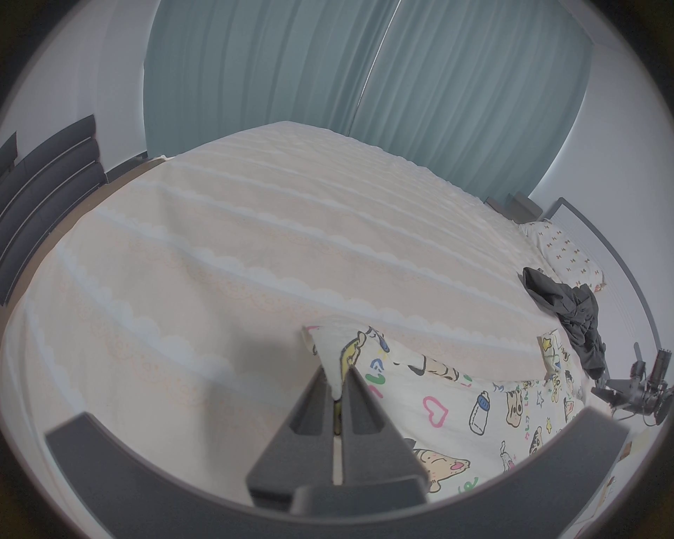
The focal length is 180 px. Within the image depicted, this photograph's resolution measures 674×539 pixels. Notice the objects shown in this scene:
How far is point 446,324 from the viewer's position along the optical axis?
0.163m

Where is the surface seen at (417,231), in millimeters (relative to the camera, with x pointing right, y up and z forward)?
(132, 62, 278)

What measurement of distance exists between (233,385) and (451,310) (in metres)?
0.210

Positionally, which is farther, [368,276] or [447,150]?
[447,150]

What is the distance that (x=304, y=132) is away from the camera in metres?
0.615

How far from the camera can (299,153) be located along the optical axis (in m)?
0.386

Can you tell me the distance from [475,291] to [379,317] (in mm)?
177

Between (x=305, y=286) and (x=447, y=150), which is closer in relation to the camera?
(x=305, y=286)

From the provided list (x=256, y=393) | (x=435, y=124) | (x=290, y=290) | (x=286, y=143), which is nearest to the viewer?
(x=256, y=393)

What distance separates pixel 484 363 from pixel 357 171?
0.434 metres

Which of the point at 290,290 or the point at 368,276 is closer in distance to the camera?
the point at 290,290

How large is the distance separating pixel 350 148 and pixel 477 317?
0.651 meters

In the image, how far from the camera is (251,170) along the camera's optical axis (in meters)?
0.265

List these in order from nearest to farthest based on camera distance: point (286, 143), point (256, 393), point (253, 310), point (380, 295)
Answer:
point (256, 393), point (253, 310), point (380, 295), point (286, 143)

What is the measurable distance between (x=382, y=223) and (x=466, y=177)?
55.16 inches

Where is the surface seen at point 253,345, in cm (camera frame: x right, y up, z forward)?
(-5.2, -4.8, 10.4)

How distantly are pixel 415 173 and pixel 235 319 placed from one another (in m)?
0.771

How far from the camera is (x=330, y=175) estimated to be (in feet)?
1.084

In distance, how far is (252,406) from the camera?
0.266 feet

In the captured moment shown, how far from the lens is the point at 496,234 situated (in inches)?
19.03

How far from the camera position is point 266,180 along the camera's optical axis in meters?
0.252

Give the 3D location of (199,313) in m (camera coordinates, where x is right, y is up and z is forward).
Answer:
(-0.092, -0.030, 0.104)

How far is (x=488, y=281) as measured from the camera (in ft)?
0.828
